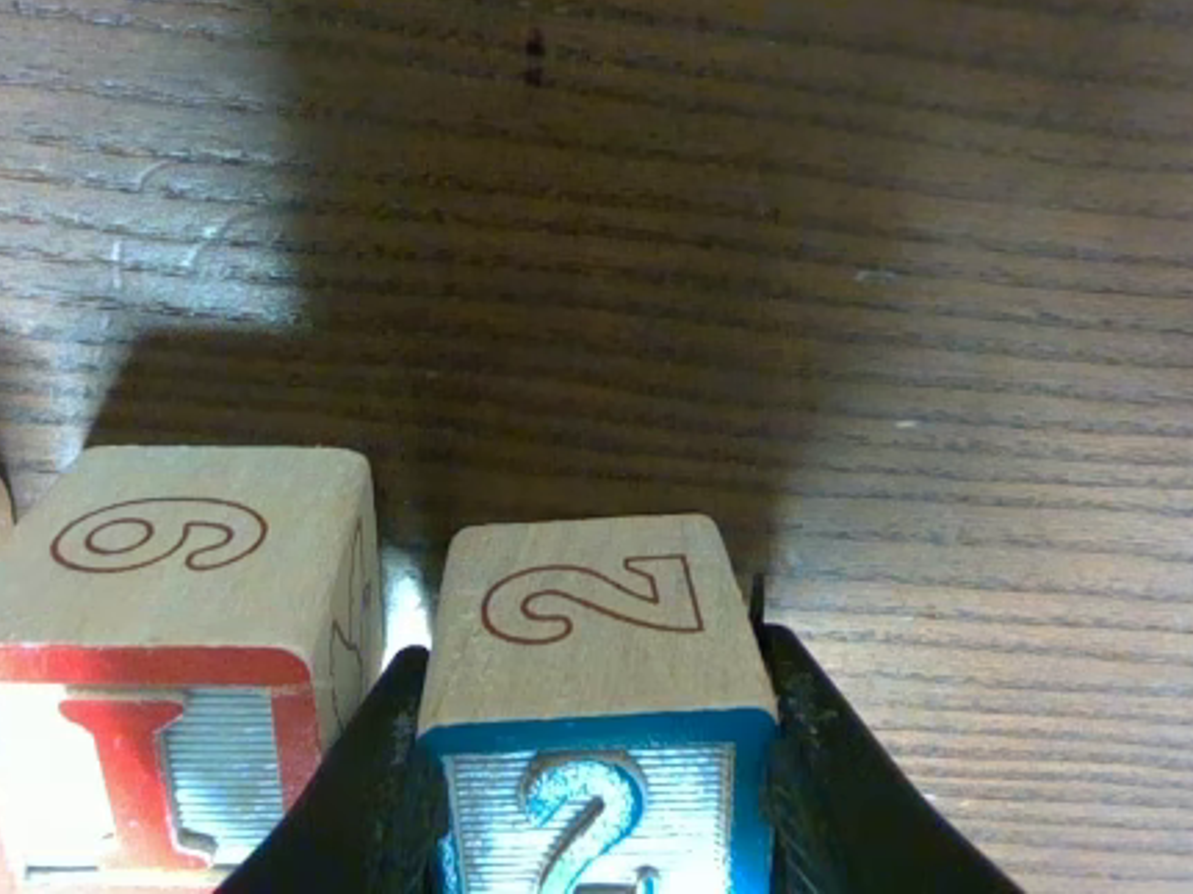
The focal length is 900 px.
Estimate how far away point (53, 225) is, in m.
0.08
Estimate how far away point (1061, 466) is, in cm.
9.9
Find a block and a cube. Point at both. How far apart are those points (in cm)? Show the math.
Block: at (596, 701), depth ≈ 7.8 cm
Cube: at (148, 671), depth ≈ 6.9 cm
Difference in the image plane ≈ 3.6 cm
Depth difference = 7.8 - 6.9 = 0.9 cm
Distance = sqrt(difference in the image plane^2 + depth difference^2) = sqrt(3.6^2 + 0.9^2) = 3.7 cm
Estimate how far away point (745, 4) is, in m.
0.08
